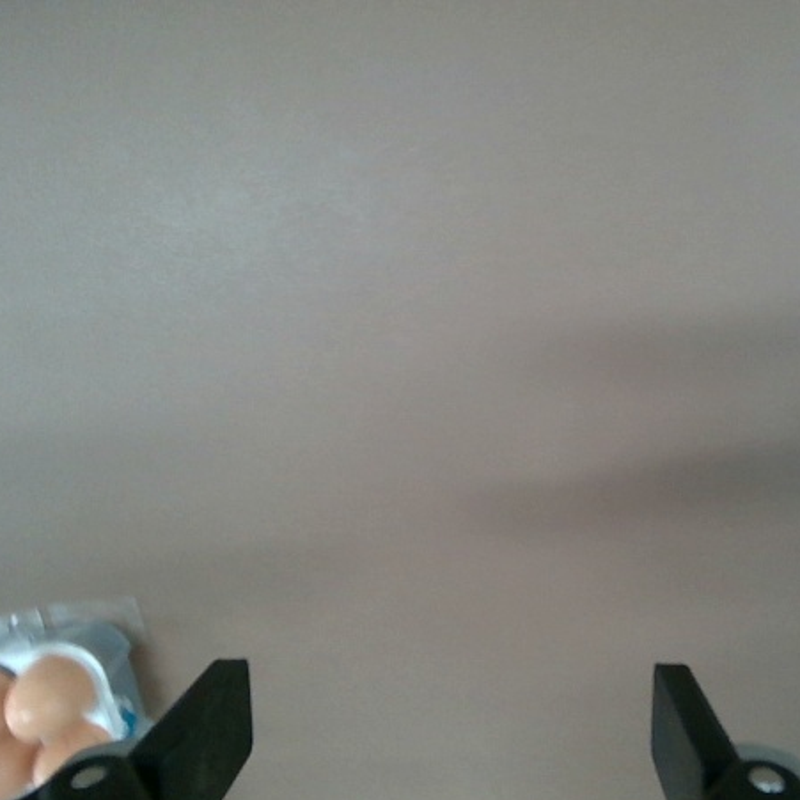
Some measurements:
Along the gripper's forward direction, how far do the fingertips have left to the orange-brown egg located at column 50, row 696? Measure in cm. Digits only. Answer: 20.5
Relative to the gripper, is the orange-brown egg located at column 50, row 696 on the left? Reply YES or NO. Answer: YES
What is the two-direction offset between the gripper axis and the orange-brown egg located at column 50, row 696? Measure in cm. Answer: left: 23.9, down: 11.3
